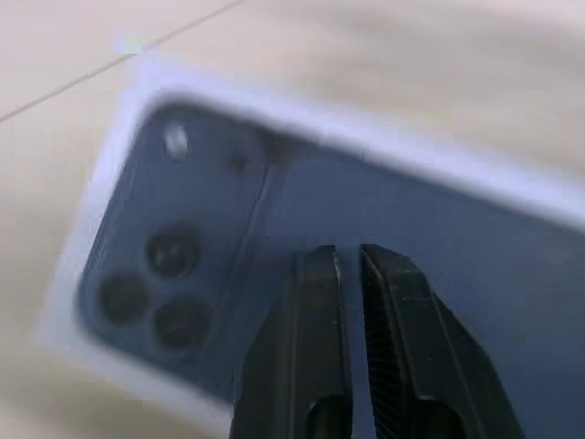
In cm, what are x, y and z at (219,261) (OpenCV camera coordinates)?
(-1.7, 1.0, 10.8)

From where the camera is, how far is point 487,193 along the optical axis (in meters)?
0.102

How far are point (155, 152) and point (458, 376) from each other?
0.289ft

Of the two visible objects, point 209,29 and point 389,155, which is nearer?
point 389,155

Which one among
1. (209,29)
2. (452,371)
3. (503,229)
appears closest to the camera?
(452,371)

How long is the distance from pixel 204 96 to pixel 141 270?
4.8 centimetres

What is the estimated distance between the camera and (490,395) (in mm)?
60

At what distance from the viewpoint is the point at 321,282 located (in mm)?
75

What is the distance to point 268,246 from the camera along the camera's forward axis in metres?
0.108

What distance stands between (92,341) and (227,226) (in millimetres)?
45

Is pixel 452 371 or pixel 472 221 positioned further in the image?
pixel 472 221

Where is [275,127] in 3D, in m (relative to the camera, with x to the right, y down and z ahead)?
(-0.004, -0.024, 0.114)

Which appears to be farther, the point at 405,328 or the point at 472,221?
the point at 472,221

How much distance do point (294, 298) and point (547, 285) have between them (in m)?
0.061

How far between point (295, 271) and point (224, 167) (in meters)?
0.043

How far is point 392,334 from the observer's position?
2.59 inches

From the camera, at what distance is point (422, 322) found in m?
0.067

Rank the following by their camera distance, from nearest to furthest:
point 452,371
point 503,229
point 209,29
point 452,371, point 503,229, point 209,29

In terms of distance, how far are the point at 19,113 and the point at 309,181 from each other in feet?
0.607

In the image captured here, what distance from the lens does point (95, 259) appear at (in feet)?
0.377

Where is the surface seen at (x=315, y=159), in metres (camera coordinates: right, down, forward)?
(0.006, -0.015, 0.110)

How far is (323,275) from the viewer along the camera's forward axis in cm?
7.7

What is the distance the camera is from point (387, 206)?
0.345 feet
